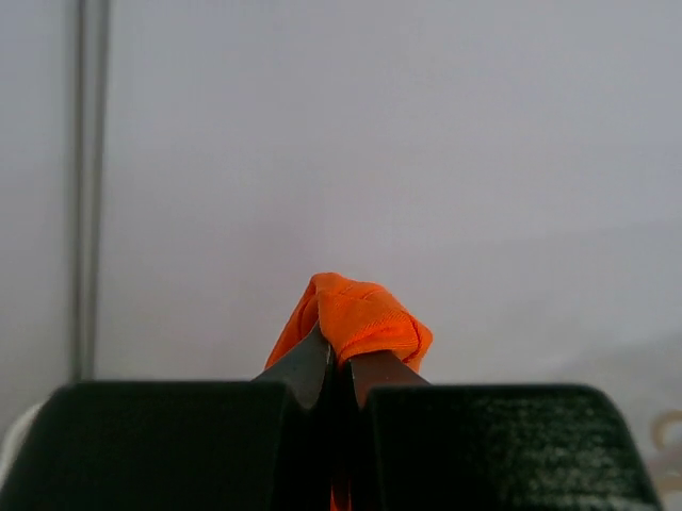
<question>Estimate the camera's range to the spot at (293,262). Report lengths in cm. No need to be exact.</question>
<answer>The range from the camera to the spot at (293,262) is 58 centimetres.</answer>
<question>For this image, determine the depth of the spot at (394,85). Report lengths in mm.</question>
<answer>The depth of the spot at (394,85) is 450 millimetres.</answer>
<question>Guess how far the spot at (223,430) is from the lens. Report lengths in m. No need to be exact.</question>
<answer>The spot at (223,430) is at a depth of 0.03 metres.</answer>
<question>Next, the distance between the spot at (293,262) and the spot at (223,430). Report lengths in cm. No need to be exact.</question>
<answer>Measured in 3D, the distance from the spot at (293,262) to the spot at (223,430) is 55 centimetres.</answer>
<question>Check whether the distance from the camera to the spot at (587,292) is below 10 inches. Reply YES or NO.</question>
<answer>NO.</answer>
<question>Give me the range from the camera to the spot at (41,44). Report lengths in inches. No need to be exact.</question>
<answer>The distance between the lens and the spot at (41,44) is 15 inches.</answer>
